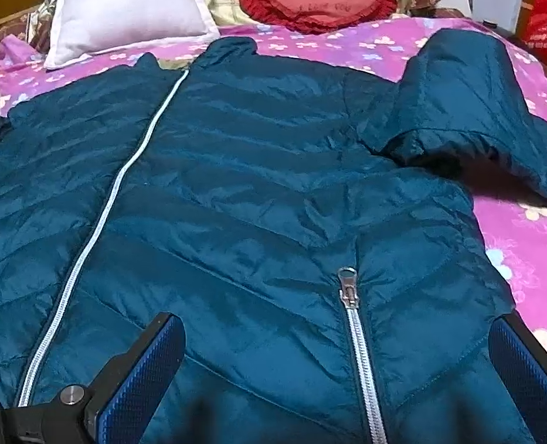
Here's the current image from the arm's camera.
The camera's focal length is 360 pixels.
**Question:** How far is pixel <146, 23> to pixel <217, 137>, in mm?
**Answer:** About 584 mm.

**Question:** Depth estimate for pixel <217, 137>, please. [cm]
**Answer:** About 34.1 cm from the camera.

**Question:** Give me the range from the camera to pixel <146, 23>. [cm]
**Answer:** It's about 71.2 cm away.

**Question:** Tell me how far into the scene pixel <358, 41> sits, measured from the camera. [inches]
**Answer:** Depth: 27.9 in.

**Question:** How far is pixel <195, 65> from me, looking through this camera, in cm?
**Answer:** 46.9 cm, roughly.

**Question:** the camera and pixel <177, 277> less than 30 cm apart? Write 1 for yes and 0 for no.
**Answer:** 1

